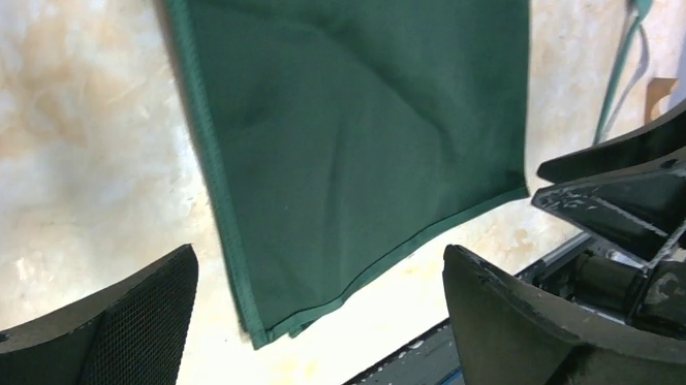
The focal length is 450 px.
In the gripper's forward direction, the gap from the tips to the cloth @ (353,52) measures 5.2 inches.
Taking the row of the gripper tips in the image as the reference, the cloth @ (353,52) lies above it.
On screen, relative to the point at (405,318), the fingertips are higher.
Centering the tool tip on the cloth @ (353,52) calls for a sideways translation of 0.7 inches right.
